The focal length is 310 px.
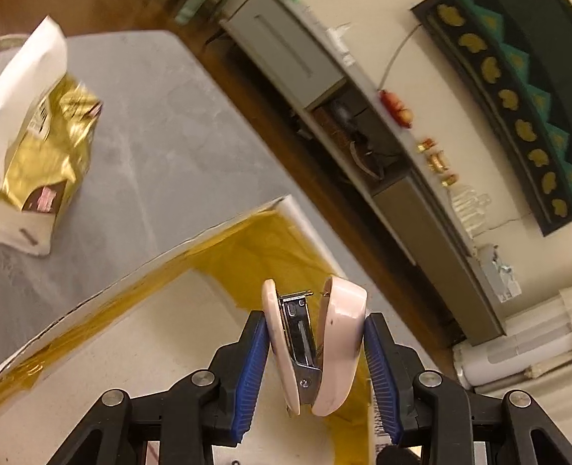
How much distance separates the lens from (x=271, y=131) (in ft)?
4.53

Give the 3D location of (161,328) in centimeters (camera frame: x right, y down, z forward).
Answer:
(-9.4, 7.0, 20.9)

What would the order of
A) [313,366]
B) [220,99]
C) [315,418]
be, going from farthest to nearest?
[220,99] > [315,418] > [313,366]

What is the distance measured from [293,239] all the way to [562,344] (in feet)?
6.54

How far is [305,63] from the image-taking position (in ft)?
3.90

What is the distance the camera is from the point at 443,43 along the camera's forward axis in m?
1.09

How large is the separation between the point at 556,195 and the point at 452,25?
1033 mm

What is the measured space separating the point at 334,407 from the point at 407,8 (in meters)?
1.66

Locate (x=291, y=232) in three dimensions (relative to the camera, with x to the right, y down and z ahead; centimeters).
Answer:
(0.4, 0.0, 19.5)

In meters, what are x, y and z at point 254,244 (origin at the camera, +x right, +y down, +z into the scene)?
(-0.022, 0.008, 0.213)

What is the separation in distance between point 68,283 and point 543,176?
1.80m

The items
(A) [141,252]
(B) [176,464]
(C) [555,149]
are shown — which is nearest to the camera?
(B) [176,464]

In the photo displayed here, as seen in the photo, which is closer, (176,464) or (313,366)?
(176,464)

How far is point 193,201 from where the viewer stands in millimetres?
292

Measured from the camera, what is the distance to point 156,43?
35.1 cm

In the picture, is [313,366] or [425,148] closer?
[313,366]

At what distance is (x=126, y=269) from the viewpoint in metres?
0.21

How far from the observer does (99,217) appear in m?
0.21

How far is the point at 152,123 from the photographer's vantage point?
29.3 cm

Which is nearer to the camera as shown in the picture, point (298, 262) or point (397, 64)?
point (298, 262)

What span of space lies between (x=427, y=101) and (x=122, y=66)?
1.47 m

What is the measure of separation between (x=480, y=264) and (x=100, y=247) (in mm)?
1837

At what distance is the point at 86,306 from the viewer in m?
0.09
